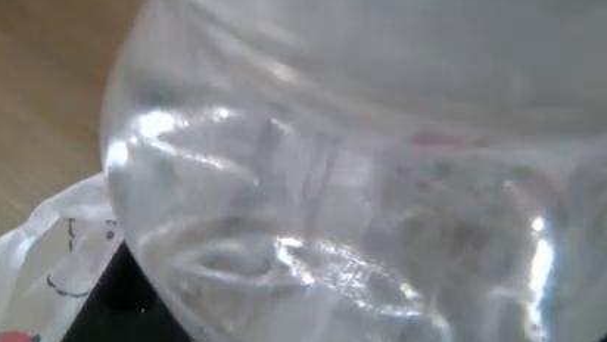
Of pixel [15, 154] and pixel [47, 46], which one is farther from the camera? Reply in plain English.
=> Pixel [47, 46], it's more distant.
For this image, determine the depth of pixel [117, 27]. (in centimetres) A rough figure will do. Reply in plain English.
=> The camera is 50 cm from pixel [117, 27].
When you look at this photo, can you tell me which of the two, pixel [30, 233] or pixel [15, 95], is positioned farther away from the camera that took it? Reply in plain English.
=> It's pixel [15, 95].
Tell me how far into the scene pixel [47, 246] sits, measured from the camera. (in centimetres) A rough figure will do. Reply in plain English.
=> The depth is 26 cm.
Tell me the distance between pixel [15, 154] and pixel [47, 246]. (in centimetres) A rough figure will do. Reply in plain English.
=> It's about 17 cm.
